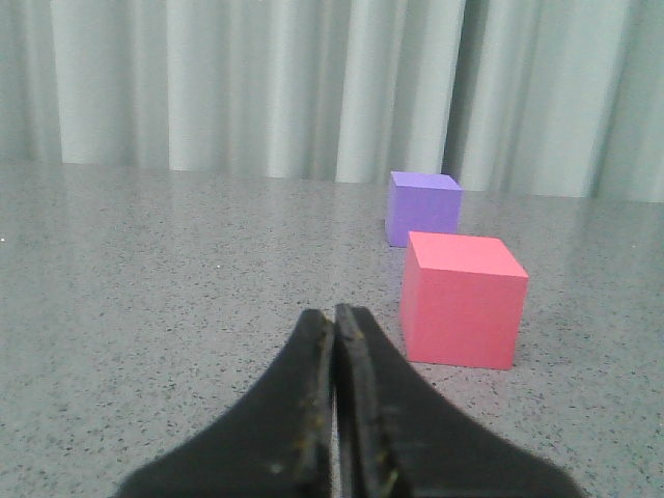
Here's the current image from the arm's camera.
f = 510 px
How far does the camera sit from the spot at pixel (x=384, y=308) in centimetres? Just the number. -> 36.0
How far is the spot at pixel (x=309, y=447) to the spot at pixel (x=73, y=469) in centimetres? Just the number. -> 19.1
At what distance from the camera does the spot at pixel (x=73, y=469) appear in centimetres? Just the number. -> 20.9
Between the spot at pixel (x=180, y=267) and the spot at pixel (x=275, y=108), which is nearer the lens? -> spot at pixel (x=180, y=267)
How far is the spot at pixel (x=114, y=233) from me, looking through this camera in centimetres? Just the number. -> 46.1
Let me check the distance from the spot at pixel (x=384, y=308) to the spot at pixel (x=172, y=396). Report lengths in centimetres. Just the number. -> 15.9
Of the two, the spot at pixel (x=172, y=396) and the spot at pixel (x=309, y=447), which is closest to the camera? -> spot at pixel (x=309, y=447)
